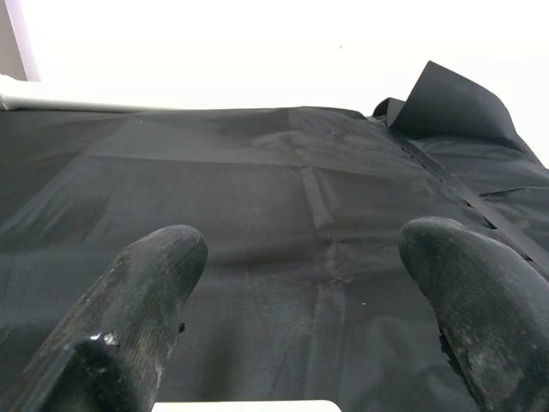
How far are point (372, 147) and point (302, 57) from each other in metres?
0.227

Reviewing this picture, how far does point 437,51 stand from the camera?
53.3cm

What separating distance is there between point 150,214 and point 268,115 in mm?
290

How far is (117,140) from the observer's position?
0.357 m

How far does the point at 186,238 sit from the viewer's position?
87 millimetres

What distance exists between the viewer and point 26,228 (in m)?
0.204

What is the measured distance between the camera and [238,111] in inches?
19.11

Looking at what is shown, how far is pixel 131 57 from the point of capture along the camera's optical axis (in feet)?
1.739

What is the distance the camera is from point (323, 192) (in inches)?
11.13

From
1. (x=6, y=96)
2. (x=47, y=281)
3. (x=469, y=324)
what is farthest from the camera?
(x=6, y=96)

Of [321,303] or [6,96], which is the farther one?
[6,96]

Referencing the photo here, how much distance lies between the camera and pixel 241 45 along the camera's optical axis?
530mm

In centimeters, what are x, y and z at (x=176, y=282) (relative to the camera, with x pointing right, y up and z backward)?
(-2.2, -1.8, -7.8)

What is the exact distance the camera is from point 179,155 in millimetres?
331

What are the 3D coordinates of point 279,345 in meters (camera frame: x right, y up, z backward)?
(0.002, -0.065, -0.158)

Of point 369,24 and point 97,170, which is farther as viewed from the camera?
point 369,24

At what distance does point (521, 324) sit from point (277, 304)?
129 millimetres

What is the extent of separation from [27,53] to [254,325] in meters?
0.593

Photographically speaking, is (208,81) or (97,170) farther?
(208,81)

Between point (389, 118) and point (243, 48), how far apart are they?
245 mm

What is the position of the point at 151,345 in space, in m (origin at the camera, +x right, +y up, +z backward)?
(-0.024, -0.028, -0.067)

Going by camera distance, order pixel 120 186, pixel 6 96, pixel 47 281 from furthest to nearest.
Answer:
pixel 6 96, pixel 120 186, pixel 47 281

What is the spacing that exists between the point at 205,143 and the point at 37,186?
16.1 cm
